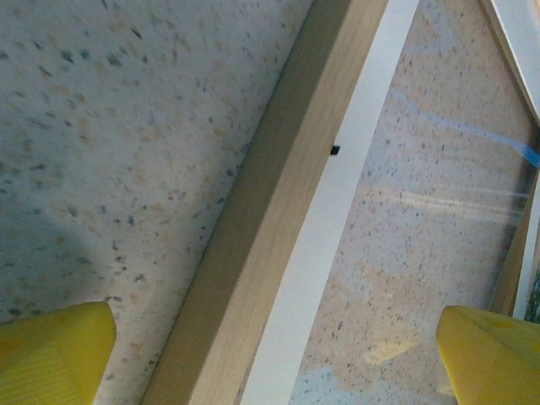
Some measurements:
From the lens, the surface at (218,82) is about 12.0 cm away.
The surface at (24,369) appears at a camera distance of 6.2 cm.
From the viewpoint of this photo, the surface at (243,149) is 13.0 cm away.
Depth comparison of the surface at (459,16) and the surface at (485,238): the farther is the surface at (485,238).
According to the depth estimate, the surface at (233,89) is 12.4 cm from the camera.
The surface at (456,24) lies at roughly 22.1 cm from the camera.
